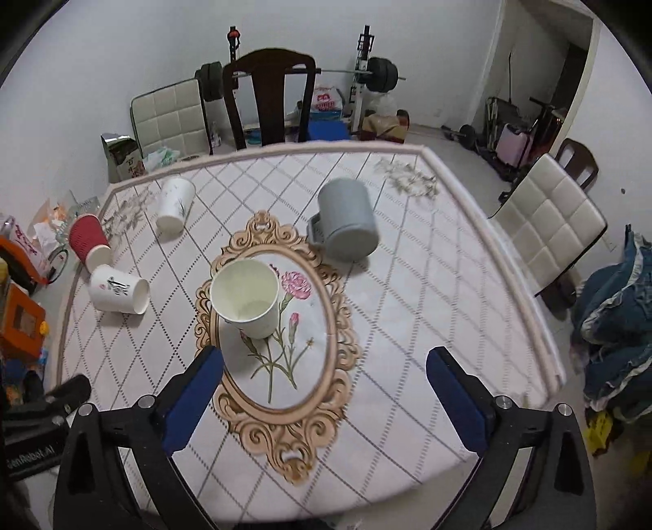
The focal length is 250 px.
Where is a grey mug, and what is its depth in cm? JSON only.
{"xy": [346, 224], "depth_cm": 31.9}
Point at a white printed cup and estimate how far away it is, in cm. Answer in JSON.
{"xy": [118, 294], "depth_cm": 26.3}
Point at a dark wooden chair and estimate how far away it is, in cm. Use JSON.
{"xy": [271, 98], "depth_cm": 89.5}
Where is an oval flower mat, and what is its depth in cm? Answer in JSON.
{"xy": [310, 351], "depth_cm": 30.1}
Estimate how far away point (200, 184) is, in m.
0.467
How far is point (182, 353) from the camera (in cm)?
28.4
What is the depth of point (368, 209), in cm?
34.2
